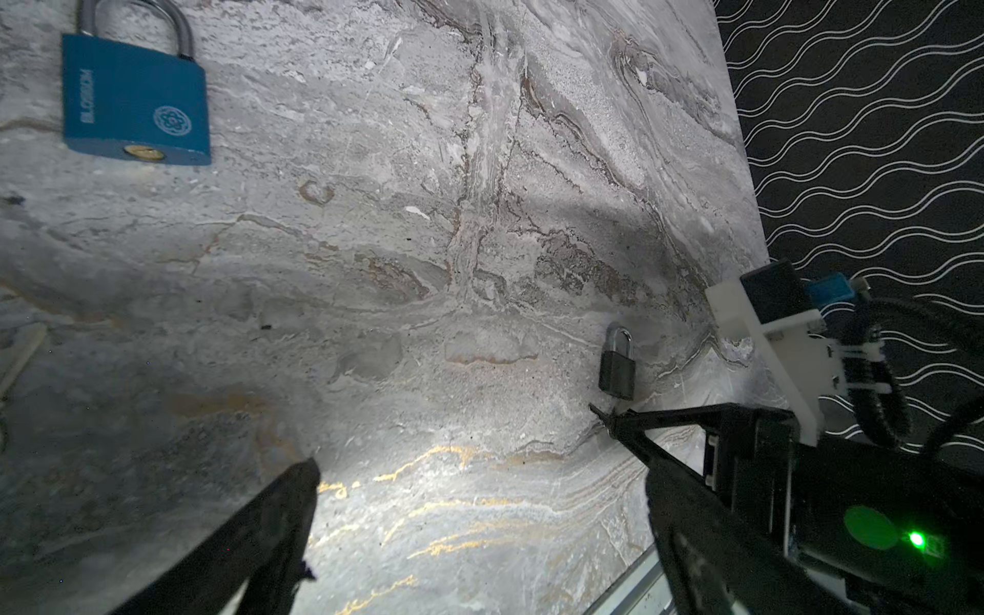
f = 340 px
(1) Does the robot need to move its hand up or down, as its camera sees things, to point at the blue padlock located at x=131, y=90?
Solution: up
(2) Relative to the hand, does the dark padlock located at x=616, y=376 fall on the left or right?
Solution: right
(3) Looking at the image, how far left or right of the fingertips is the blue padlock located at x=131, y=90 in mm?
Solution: left by 119mm
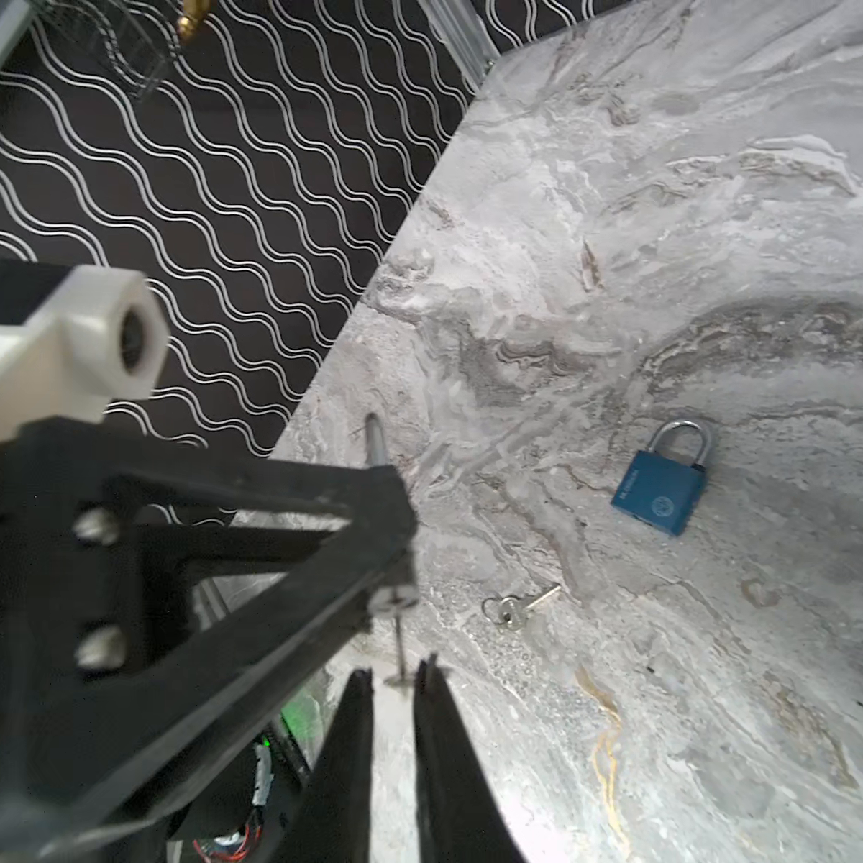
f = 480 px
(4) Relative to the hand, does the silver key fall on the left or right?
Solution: right
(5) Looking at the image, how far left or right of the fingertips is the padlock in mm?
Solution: right by 146mm
